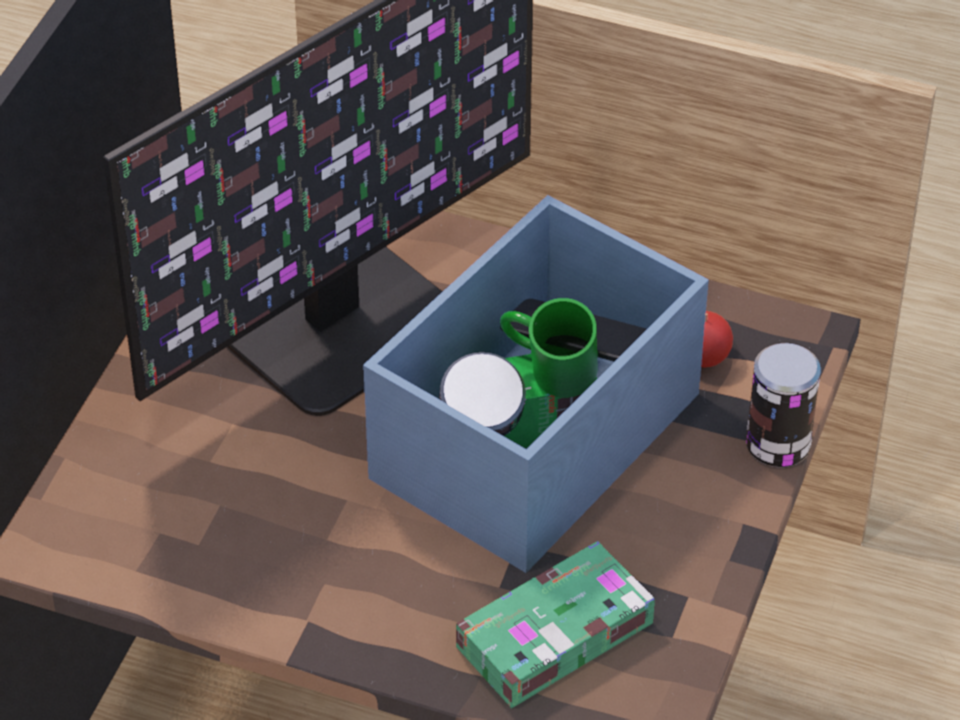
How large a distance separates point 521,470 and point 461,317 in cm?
23.4

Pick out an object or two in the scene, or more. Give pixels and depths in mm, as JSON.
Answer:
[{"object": "monitor", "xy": [315, 194], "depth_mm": 2816}]

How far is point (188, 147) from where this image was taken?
2634mm

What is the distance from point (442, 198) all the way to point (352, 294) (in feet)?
0.458

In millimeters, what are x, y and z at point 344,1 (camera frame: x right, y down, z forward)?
(-156, -412, 3230)

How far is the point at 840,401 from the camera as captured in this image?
3408mm

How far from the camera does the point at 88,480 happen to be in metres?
2.850

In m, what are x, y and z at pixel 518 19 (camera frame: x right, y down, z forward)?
(0.040, -0.350, 2.891)

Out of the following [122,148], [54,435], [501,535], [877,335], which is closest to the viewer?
[122,148]

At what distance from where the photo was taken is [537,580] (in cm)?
271.3

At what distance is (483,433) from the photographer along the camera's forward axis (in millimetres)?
2668

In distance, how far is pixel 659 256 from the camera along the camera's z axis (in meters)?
2.829

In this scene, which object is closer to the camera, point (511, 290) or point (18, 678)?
point (511, 290)

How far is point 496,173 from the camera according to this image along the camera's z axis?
9.924ft

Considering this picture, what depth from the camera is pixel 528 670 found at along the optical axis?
2.640 m

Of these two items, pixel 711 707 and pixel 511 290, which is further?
pixel 511 290

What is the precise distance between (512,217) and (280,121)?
716 millimetres

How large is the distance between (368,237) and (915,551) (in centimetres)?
100.8
